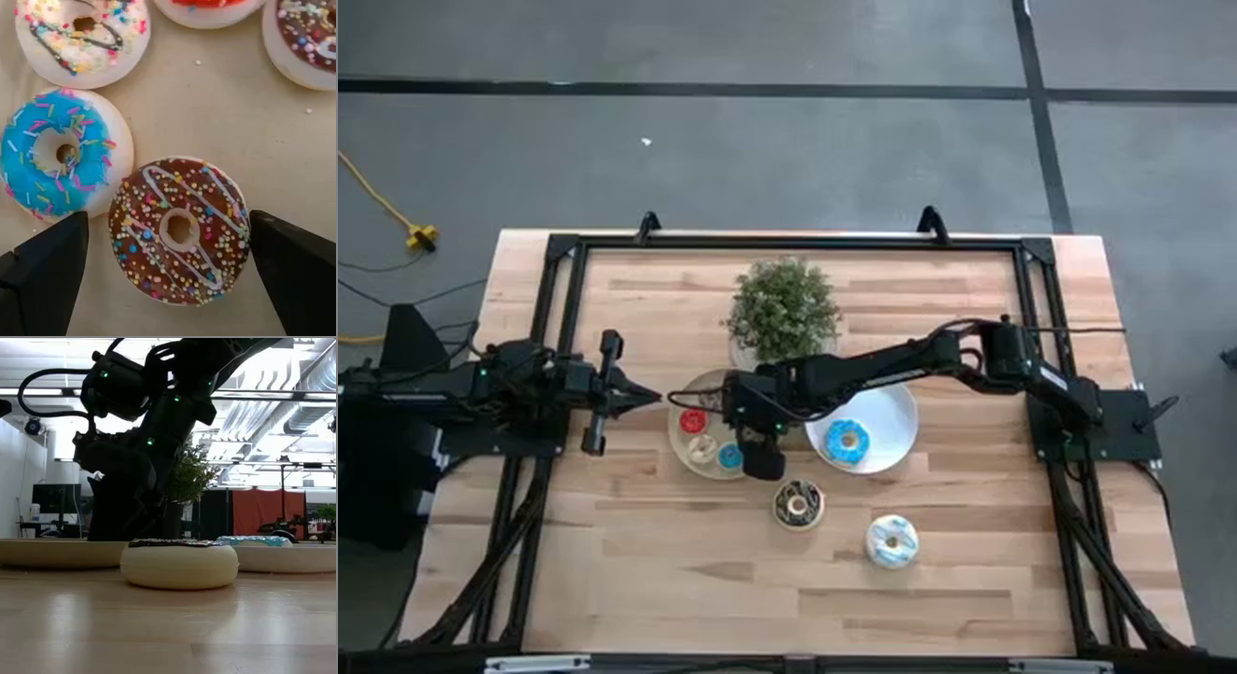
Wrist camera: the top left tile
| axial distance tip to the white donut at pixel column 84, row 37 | 0.9 inches |
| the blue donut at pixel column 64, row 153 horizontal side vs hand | left |
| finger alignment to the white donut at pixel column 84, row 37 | 1.2 inches left and 2.4 inches up |
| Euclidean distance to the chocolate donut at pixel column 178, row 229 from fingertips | 0.4 inches |
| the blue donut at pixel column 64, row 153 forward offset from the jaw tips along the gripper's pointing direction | 0.5 inches |
